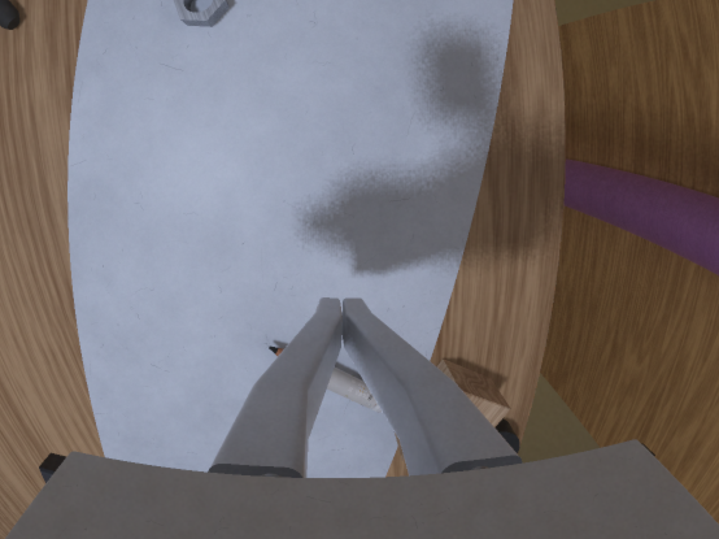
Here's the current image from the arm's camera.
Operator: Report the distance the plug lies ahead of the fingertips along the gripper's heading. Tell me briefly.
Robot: Looks like 2.3cm.
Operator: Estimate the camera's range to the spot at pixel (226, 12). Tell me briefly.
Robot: Looks like 16.9cm.
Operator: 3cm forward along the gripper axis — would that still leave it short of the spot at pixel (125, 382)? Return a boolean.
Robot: true
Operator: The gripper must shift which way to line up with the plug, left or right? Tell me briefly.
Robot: Confirmed: left.
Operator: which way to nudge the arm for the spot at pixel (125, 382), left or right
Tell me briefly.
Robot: Left, that's it.
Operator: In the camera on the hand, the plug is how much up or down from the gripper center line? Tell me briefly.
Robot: 18.9cm up in the wrist view.
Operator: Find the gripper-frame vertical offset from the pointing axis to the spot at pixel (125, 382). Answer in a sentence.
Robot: Offset is 8.1cm down.
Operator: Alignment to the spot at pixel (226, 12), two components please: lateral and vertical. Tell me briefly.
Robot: Approximately 6.1cm left and 15.7cm up.
